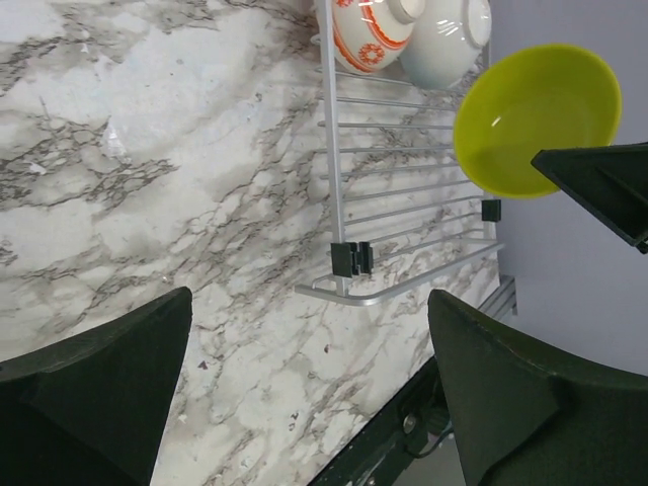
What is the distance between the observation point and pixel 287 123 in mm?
383

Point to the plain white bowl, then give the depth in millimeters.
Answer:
(446, 35), 394 millimeters

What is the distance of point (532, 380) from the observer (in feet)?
0.24

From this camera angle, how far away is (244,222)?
361mm

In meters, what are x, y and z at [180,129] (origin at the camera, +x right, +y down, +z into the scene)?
(-0.116, -0.094, 0.312)

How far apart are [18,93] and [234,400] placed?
290 millimetres

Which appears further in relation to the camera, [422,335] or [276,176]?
[422,335]

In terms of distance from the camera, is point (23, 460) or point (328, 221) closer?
point (23, 460)

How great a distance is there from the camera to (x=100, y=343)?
0.302 feet

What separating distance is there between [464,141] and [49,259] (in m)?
0.32

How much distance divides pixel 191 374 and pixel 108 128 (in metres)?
0.21

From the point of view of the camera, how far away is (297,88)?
0.39 meters

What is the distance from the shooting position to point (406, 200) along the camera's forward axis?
0.53 m

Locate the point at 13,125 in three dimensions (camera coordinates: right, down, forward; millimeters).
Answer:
(-192, -75, 240)

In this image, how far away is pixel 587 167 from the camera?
258mm

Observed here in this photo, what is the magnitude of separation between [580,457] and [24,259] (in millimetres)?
300

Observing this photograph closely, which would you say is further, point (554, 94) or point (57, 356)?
point (554, 94)

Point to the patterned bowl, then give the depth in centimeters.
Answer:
(370, 30), 33.4 centimeters

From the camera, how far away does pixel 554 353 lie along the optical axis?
87mm
